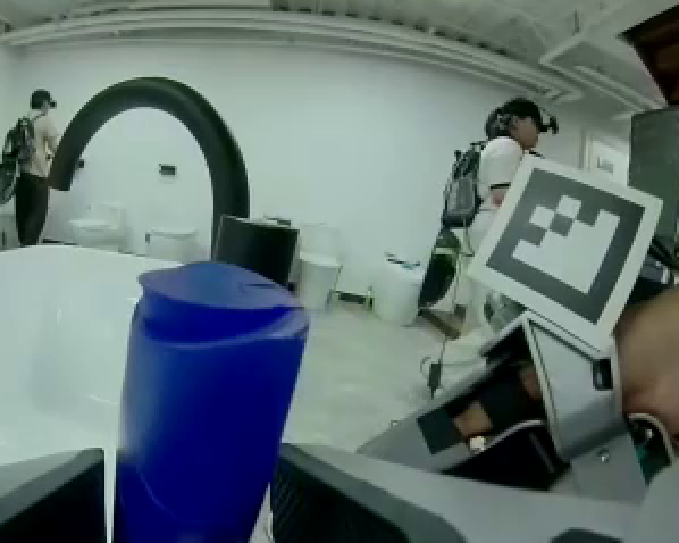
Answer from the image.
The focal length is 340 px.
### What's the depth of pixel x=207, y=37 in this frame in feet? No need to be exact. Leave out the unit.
9

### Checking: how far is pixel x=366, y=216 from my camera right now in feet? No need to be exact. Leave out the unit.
11

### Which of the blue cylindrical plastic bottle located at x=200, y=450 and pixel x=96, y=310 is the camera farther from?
pixel x=96, y=310

